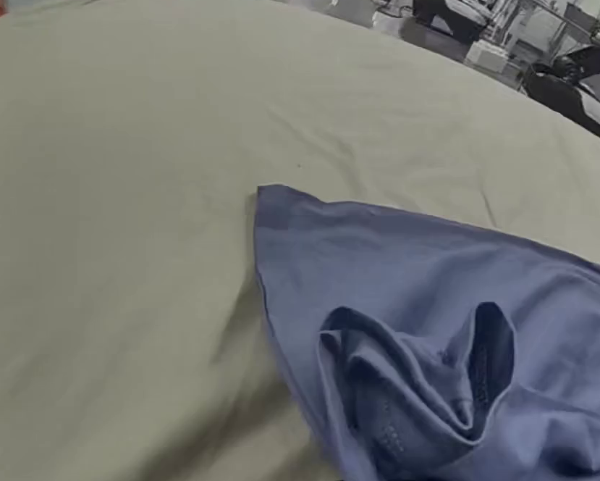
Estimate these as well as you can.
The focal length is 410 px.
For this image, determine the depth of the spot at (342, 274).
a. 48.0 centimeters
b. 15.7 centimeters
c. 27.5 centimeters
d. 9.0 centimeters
c.
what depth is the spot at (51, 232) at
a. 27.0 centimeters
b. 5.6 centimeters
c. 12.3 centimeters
a.
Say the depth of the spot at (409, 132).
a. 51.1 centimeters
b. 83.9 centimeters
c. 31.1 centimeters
a.
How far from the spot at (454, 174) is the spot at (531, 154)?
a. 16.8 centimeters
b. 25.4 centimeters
b.
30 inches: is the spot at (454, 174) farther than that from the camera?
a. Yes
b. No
b.
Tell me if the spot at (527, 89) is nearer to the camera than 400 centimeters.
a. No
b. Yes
b.
